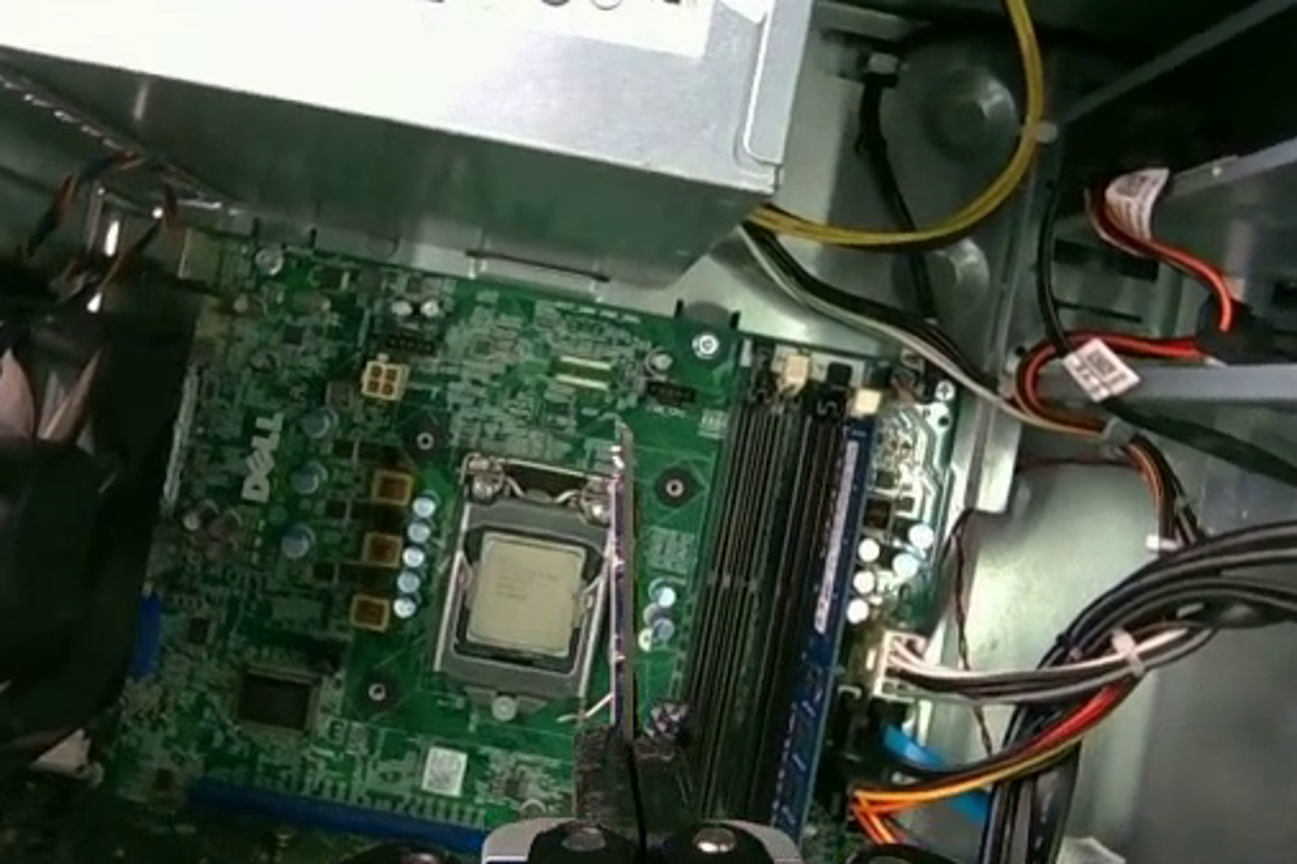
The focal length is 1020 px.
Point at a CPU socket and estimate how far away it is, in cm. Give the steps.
Position in the image: (526, 590)
Endpoints: (511, 694), (543, 468)
Span in the image = √((543 - 511)² + (694 - 468)²) = 228 px
Physical span ≈ 6.6 cm
Depth = focal length · physical span / span in the image = 1020 · 6.6 / 228 = 29.5 cm
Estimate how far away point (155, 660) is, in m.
0.297
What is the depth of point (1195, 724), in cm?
32.1
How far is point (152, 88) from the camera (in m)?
0.169
